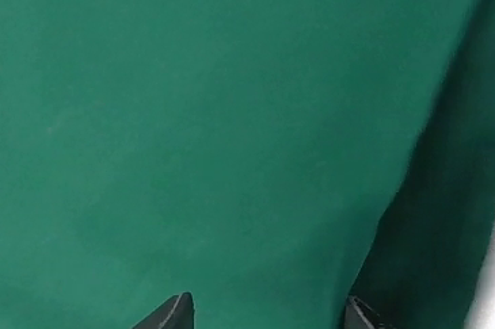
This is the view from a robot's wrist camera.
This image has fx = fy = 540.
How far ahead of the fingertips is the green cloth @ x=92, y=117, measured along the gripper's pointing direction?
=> roughly 8.9 cm
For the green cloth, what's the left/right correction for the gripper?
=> left: 6.7 cm
